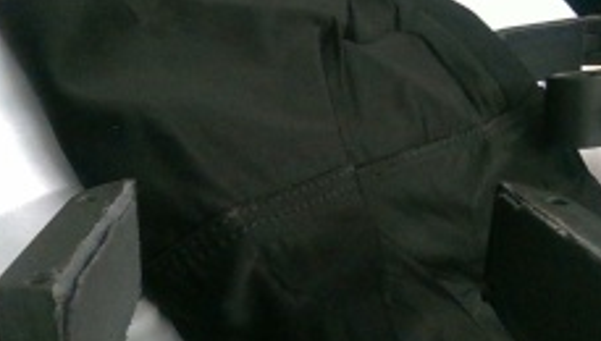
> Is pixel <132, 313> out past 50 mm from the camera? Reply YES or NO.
YES
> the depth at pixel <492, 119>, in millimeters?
195 mm
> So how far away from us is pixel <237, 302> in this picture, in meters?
0.091 m
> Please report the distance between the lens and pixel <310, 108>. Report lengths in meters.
0.133 m
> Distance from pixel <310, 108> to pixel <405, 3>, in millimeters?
92 mm
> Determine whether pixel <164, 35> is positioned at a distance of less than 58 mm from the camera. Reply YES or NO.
NO
